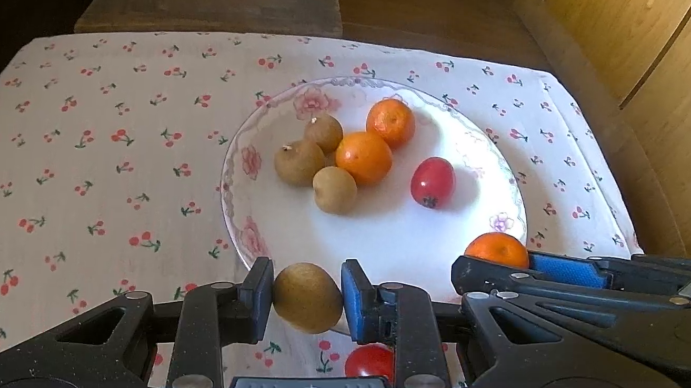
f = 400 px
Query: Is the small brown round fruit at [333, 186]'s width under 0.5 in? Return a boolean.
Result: False
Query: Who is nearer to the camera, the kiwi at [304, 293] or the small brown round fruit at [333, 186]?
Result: The kiwi.
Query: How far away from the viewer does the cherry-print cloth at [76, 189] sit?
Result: 22.8 cm.
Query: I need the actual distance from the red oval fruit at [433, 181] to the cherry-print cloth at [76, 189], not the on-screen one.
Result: 23.0 cm.
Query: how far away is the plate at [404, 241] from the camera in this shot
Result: 23.4 cm.
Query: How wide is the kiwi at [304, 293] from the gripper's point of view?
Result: 2.8 cm.
